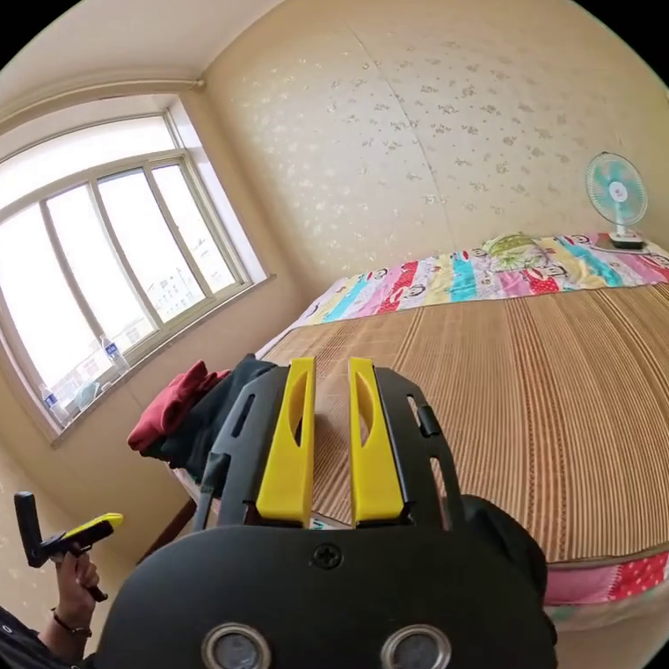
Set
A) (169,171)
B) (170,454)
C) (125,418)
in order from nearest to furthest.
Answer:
1. (170,454)
2. (125,418)
3. (169,171)

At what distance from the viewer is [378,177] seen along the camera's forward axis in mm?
1655

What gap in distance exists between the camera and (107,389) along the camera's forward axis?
3.610 ft

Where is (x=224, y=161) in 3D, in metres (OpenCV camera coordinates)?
(-1.017, -1.688, 1.921)

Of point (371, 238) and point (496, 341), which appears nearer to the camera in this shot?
point (496, 341)

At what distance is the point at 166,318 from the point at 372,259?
1.75 meters

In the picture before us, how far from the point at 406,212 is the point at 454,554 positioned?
6.563ft

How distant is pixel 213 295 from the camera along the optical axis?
2.04 meters

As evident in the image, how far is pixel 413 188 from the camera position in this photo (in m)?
1.59

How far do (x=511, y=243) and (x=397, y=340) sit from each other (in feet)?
3.53

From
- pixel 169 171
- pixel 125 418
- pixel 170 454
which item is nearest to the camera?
pixel 170 454

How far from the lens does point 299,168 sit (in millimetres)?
1862

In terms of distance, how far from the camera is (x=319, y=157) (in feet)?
5.72

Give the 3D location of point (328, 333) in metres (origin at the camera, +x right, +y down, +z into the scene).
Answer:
(-0.032, -0.006, 1.274)

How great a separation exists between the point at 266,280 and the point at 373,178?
125.8cm

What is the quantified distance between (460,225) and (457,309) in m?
1.00

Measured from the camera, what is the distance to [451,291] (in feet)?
3.74

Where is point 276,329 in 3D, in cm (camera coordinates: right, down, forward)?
(-52.0, -5.3, 217.6)

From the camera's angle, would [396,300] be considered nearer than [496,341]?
No

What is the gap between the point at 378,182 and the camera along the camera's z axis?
1677 mm

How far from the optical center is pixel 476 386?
56.3 centimetres

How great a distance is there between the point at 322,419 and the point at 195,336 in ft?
4.51
